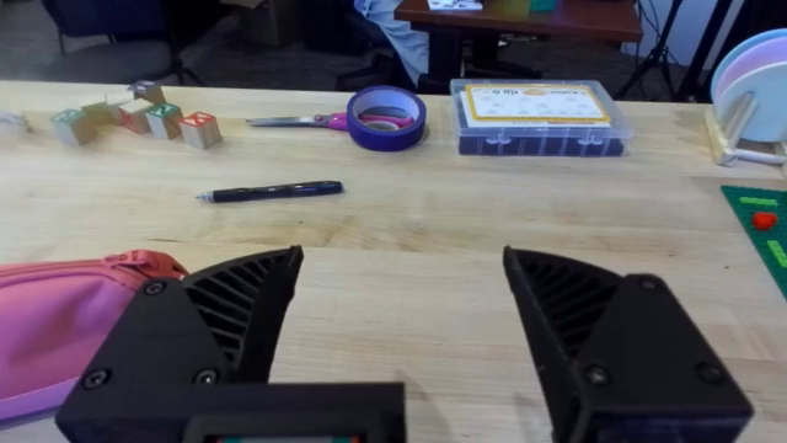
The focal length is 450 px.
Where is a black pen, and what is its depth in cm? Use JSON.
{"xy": [272, 191], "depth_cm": 45.9}
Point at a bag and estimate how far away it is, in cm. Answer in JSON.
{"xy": [60, 321], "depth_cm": 26.7}
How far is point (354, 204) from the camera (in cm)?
45.6
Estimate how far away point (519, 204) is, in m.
0.458
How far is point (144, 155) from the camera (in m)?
0.519
